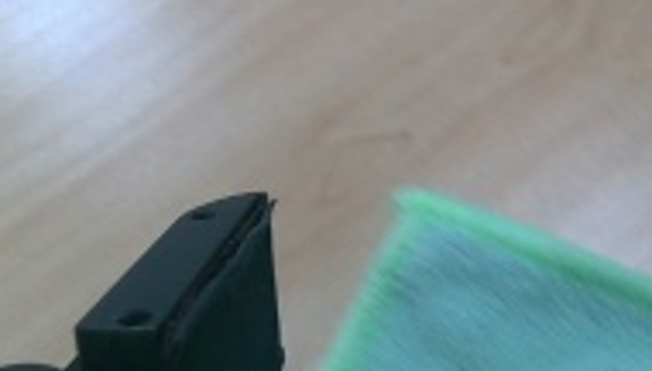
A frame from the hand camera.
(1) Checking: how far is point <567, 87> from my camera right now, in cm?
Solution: 20.6 cm
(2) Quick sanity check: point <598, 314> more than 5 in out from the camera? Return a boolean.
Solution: true
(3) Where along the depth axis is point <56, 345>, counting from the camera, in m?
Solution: 0.178 m
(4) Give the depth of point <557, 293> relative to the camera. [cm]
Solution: 16.9 cm
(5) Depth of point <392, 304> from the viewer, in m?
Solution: 0.173 m
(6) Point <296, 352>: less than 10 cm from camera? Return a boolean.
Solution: false
